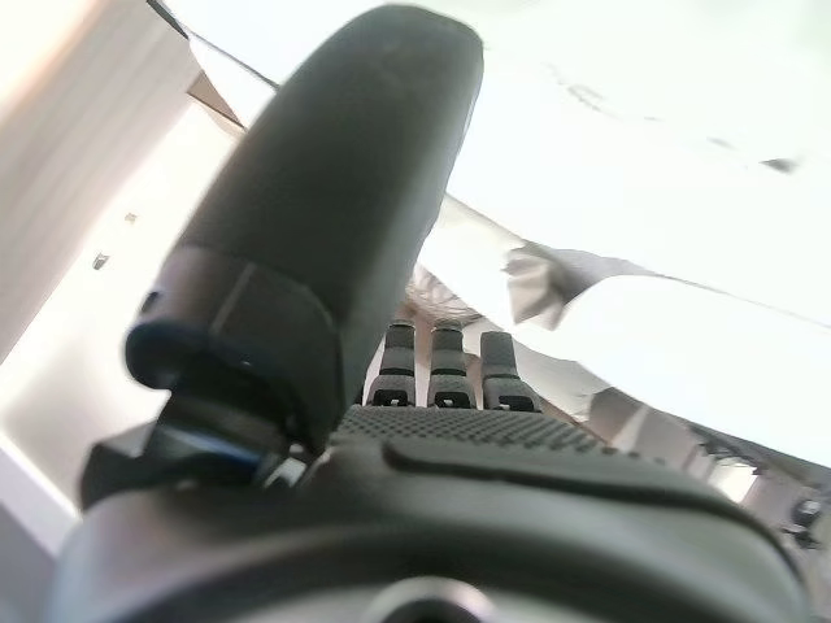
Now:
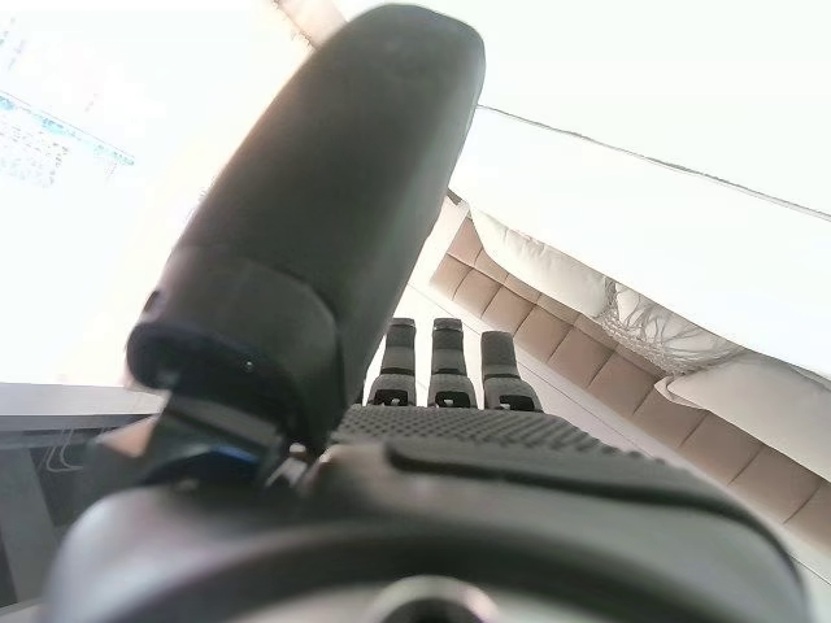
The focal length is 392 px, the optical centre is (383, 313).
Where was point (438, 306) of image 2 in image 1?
hidden
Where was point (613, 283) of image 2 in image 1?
hidden
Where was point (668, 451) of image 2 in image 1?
hidden
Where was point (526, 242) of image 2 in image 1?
hidden
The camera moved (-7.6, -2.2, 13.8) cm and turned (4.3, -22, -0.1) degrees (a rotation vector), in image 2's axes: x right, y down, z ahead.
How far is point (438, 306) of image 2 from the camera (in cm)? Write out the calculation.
Match in image 1: hidden, so can't triangulate
Depth ≈ 231.1 cm
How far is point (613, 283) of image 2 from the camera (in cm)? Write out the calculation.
Match in image 1: hidden, so can't triangulate
Depth ≈ 156.8 cm
